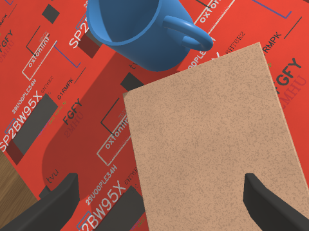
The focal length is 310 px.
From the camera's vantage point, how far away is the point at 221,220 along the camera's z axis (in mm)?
228

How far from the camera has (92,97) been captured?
363 millimetres

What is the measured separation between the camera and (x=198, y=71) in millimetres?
254

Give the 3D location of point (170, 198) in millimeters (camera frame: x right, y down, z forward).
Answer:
(13, 67, 248)

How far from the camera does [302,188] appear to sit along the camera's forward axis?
0.208 meters

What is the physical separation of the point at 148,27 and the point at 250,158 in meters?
0.129

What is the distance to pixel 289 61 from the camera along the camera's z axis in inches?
10.76

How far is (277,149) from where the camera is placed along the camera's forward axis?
219 mm

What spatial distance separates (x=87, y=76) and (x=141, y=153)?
0.488 ft

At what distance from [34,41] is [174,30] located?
22.8 cm

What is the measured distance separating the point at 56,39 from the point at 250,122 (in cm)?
28.3

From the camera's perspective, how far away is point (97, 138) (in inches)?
13.84

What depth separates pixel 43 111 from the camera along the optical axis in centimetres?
39.3

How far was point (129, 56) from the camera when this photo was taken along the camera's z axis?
0.289 metres

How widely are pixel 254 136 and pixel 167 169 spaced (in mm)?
74

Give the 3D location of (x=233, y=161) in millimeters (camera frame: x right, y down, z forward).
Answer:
(59, 35, 231)

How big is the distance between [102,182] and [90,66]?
13.6 centimetres

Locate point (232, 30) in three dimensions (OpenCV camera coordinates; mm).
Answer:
(76, -83, 301)
